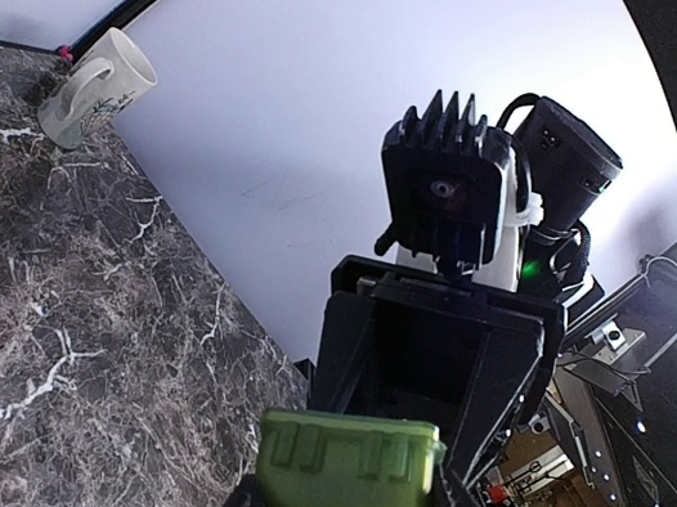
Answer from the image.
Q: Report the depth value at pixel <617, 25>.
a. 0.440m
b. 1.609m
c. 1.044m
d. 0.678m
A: d.
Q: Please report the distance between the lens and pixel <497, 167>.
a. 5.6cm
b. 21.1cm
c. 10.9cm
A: c.
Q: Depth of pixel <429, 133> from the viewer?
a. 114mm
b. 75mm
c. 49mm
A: a.
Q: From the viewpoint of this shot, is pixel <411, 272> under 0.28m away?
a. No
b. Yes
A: b.
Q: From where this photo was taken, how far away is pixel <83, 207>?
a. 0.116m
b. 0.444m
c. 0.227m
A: b.
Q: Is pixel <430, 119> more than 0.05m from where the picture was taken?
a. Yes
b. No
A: a.
